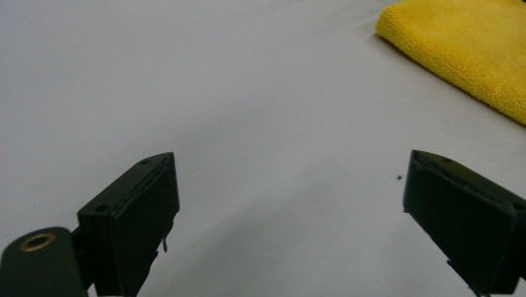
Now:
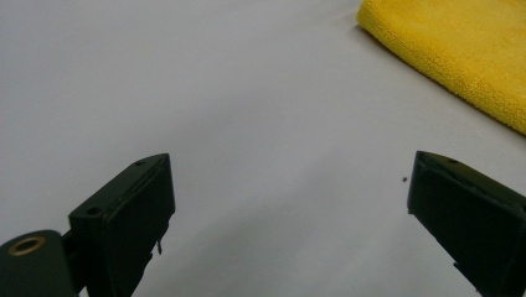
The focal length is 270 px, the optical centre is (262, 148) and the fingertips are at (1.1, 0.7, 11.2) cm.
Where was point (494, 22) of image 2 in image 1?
[508, 30]
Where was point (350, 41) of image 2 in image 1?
[369, 48]
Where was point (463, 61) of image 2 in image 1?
[485, 67]
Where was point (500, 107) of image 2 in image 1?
[525, 110]
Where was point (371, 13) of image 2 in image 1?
[391, 22]
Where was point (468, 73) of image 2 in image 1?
[491, 79]
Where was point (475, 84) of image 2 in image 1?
[499, 89]
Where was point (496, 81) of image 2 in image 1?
[519, 85]
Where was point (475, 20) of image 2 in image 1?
[491, 28]
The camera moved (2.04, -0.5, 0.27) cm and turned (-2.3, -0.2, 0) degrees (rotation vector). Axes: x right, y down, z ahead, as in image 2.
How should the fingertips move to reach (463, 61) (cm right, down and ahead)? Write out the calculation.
Same point in image 1: (485, 67)
Lens distortion: small
Without the rotation = (485, 67) rotated by (2.3, 0.2, 0) degrees = (490, 55)
Shift in x = 490 - 463 = 27 px
Pixels from centre = 490 - 262 = 228 px
Depth = (focal length * move right - pixels from centre * move ahead) / shift = (270 * 2.04 - 228 * 0.27) / 27 = (550.8 - 61.56) / 27 = 489.24 / 27 = 18.1 cm
Right of the camera: about 13.7 cm
Down from the camera: about -5.9 cm
From the fingertips = (right, down, depth) - fingertips = (13.7, -5.9, 18.1) - (1.1, 0.7, 11.2) = (12.6, -6.6, 6.9) cm
Between the fingers? no
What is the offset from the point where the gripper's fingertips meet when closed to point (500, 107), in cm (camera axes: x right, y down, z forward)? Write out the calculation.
Same point in image 1: (525, 110)
Lens distortion: small
Without the rotation = (525, 110) rotated by (2.3, 0.2, 0) degrees = (529, 99)
Shift in x = 529 - 500 = 29 px
Pixels from centre = 529 - 262 = 267 px
Depth = (focal length * move right - pixels from centre * move ahead) / shift = (270 * 2.04 - 267 * 0.27) / 29 = (550.8 - 72.09) / 29 = 478.71 / 29 = 16.5 cm
Right of the camera: about 14.8 cm
Down from the camera: about -2.6 cm
From the fingertips = (right, down, depth) - fingertips = (14.8, -2.6, 16.5) - (1.1, 0.7, 11.2) = (13.7, -3.3, 5.3) cm
Between the fingers? no
